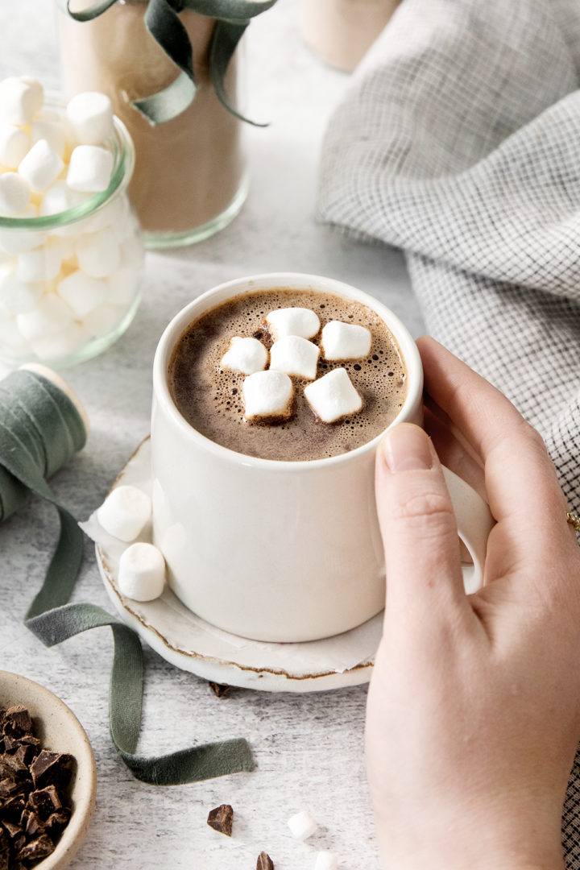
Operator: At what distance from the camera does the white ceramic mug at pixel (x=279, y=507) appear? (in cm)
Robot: Maybe 39.2cm.
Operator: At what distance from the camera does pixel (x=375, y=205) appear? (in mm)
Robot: Maybe 560mm.
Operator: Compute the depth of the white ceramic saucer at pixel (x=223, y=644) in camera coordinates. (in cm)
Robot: Estimated at 43.2cm.
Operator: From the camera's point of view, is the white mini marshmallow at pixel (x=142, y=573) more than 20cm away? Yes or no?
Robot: Yes.
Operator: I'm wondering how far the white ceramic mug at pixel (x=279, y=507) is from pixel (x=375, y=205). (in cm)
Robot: The distance is about 20.6cm.
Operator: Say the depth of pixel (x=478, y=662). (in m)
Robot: Approximately 0.380m.
